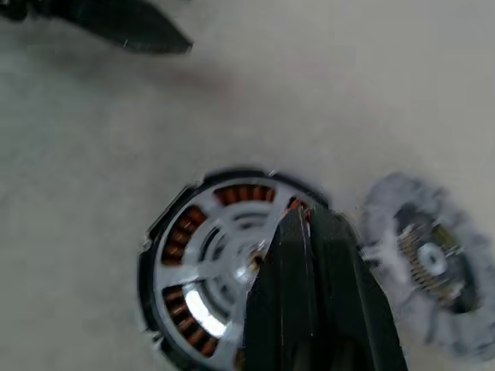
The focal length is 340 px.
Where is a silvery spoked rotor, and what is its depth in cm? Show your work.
Location: (224, 258)
Edges: (161, 353), (265, 171)
Apparent size = sqrt((265 - 161)^2 + (353 - 171)^2) = 210 px
Real size: about 8.0 cm
Distance = focal length * real size / apparent size = 340 * 8.0 / 210 = 13.0 cm
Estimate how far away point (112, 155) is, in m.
0.168
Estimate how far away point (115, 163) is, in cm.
16.6
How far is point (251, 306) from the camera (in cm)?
6.7
